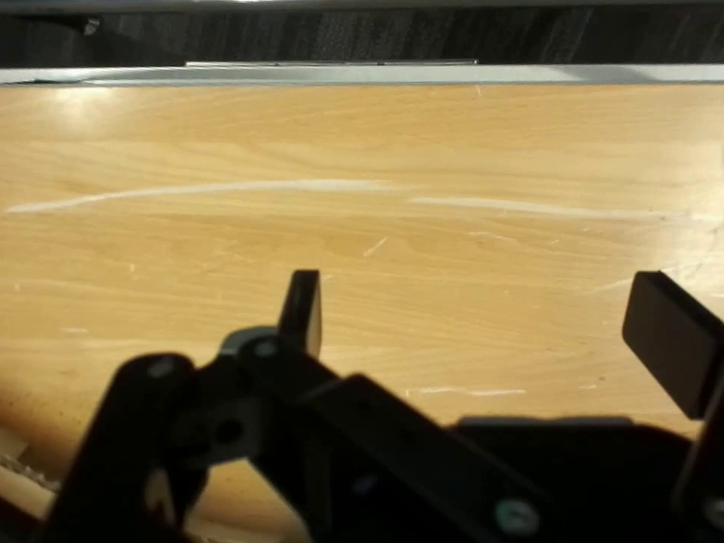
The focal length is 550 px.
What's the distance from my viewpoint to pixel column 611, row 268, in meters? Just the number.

0.337

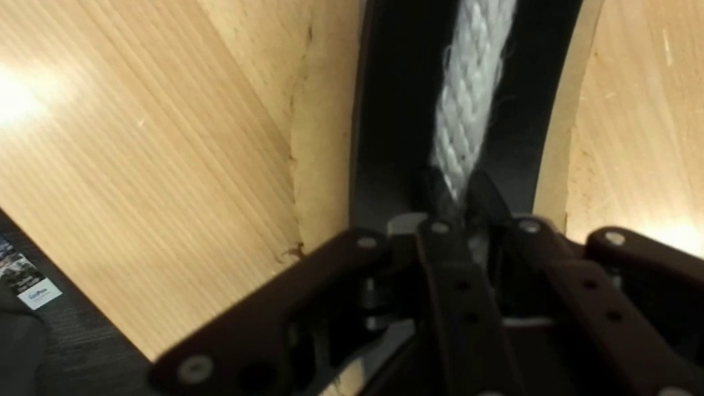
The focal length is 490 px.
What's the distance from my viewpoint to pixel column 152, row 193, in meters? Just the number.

0.239

